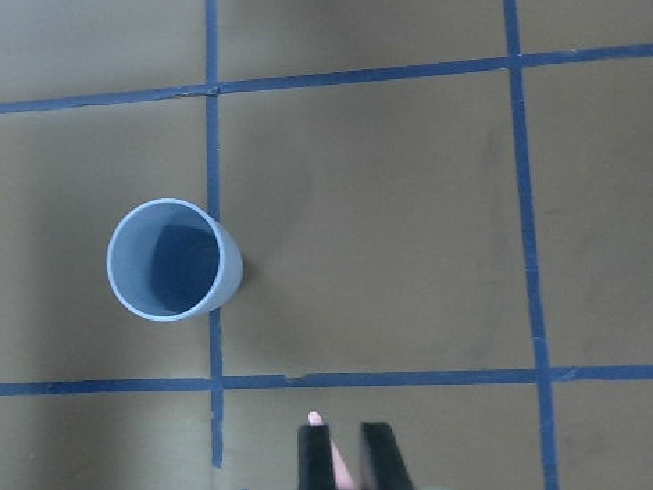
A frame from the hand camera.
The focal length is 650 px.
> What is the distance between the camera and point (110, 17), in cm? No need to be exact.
It's 54 centimetres away.
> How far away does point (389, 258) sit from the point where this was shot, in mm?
497 millimetres from the camera.
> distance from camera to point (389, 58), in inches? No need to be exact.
Estimated at 20 inches.
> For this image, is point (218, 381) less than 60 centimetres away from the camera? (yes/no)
Yes.
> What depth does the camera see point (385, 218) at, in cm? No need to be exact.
50 centimetres.
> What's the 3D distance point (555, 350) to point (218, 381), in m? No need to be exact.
Around 0.25 metres.
